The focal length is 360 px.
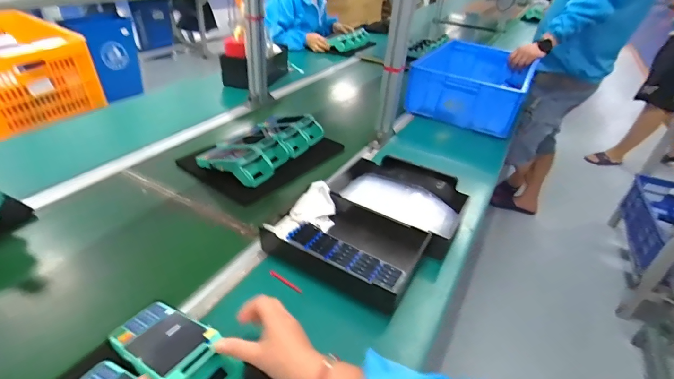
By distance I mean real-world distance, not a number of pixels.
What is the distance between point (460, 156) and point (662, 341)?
3.166 ft

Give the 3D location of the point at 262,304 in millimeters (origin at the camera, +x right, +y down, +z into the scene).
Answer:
(-90, 138, 436)

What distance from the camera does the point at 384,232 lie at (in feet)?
2.267

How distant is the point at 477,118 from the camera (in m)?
1.084

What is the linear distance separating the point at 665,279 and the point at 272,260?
1.501m

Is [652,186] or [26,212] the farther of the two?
[652,186]

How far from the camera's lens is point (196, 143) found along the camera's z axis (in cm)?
164.6

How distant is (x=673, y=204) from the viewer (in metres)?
1.731

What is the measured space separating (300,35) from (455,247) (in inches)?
56.50

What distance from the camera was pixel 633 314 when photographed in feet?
4.311

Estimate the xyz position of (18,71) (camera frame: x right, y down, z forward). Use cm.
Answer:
(-115.1, -42.7, 131.2)

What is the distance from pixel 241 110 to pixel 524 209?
5.178 ft

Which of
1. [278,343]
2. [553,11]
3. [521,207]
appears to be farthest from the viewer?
[521,207]

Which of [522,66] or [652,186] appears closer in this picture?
[522,66]

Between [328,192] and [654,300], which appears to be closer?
[328,192]

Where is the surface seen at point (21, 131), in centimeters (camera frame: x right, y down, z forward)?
(-117.8, -21.8, 135.7)

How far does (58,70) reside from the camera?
1416 mm

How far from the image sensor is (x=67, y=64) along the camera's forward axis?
56.54 inches

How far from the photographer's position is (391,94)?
928 mm

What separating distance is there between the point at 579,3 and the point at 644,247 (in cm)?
95.4

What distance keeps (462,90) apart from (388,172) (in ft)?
1.570

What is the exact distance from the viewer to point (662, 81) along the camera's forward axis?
1.766 meters

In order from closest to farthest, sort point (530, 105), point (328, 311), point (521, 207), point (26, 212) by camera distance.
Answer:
point (328, 311) < point (26, 212) < point (530, 105) < point (521, 207)
